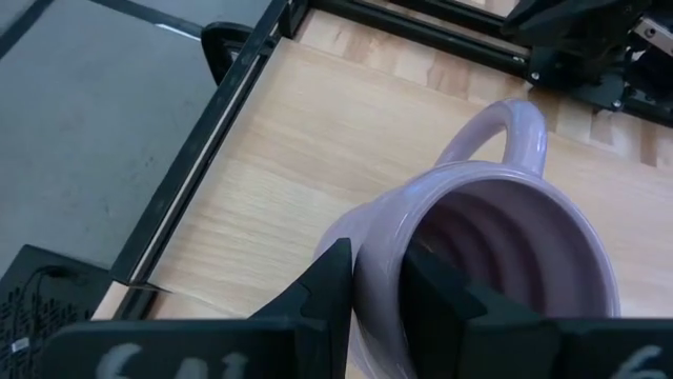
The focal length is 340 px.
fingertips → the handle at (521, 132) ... 2.6 in
